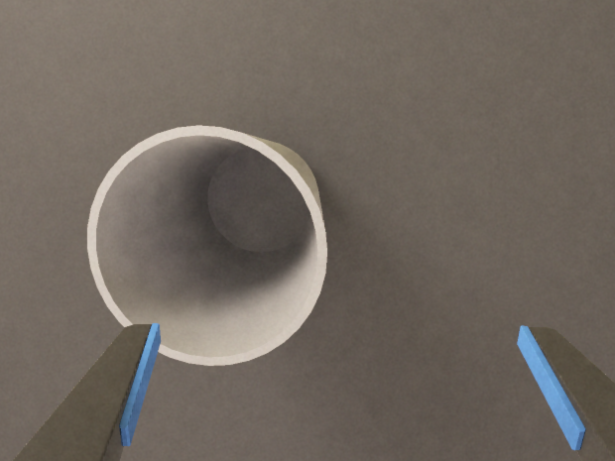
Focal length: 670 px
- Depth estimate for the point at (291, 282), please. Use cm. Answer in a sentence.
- From the viewpoint of this photo, the point at (291, 282) is 25.6 cm away.
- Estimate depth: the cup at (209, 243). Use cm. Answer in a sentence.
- The estimated depth of the cup at (209, 243) from the camera is 30.1 cm.
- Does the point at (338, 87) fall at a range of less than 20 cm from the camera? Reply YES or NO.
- NO
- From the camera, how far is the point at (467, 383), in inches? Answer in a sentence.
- The depth of the point at (467, 383) is 12.7 in.
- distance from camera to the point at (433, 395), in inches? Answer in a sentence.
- The point at (433, 395) lies at roughly 12.8 in from the camera.
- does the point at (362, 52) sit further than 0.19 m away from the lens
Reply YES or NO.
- YES
